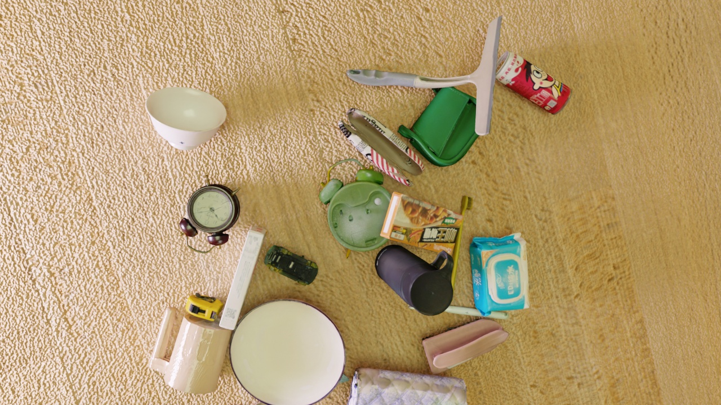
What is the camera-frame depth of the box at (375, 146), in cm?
86.3
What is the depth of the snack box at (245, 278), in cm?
83.1
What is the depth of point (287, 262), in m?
0.85
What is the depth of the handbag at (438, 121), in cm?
87.8
